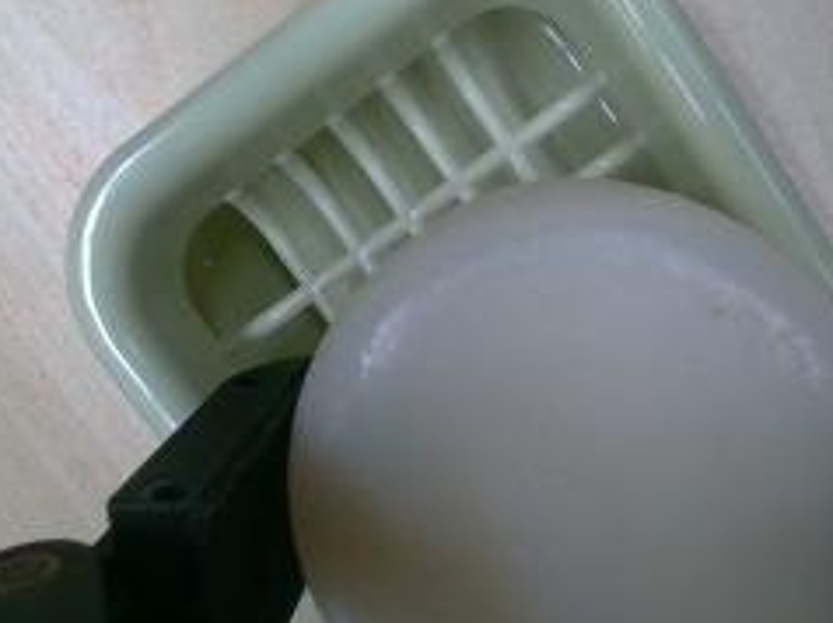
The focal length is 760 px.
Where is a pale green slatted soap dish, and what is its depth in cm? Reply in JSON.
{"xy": [264, 204], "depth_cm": 11.2}
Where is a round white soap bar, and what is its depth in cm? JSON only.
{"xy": [593, 463], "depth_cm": 6.9}
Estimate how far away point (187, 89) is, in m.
0.122
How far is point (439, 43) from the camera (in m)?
0.098
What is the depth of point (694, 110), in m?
0.091
